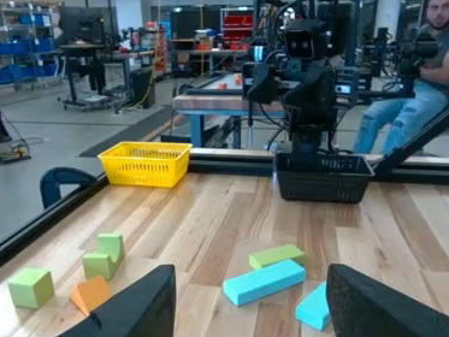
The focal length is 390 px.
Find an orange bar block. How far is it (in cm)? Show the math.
Pixel: (92, 293)
Edges: (75, 305), (106, 282)
Size in the image = √((106 - 75)² + (305 - 282)²) = 39 px
Physical size ≈ 3.7 cm
Depth = focal length · physical size / size in the image = 390 · 3.7 / 39 = 37.0 cm
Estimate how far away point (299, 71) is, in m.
0.58
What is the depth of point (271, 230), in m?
0.55
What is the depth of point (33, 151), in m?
3.91
